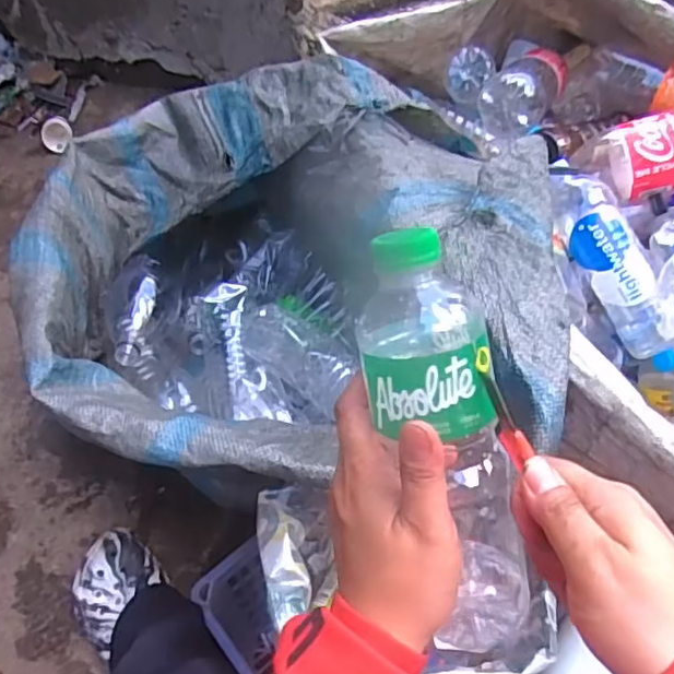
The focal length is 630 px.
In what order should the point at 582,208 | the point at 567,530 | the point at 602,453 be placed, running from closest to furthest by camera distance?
the point at 567,530 < the point at 602,453 < the point at 582,208

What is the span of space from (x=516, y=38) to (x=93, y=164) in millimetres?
724

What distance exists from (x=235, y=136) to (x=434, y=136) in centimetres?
26.5

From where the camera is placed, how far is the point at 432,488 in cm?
26.9

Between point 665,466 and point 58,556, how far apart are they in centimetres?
72.2

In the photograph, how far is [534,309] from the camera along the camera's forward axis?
55.2 cm

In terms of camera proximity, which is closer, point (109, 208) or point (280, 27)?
point (109, 208)

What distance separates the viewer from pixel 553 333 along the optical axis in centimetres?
54.3

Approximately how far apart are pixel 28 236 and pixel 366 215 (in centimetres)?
36.6

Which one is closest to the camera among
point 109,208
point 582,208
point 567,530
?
point 567,530

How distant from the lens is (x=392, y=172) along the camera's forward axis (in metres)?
0.688

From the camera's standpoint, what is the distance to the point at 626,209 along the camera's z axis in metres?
0.842

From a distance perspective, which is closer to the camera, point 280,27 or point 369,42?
point 369,42

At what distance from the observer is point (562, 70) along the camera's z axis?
969mm

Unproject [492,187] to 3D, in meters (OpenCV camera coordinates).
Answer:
(0.159, -0.153, 0.649)

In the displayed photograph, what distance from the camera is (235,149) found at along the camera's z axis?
853mm

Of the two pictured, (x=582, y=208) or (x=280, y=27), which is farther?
(x=280, y=27)

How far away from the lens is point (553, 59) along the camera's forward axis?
0.966 metres

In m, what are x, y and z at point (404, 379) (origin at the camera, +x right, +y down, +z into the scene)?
(0.030, 0.019, 0.279)

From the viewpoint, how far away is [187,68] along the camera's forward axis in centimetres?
164.8

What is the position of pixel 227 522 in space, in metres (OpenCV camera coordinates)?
(-0.144, 0.244, 0.834)

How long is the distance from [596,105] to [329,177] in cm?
49.4
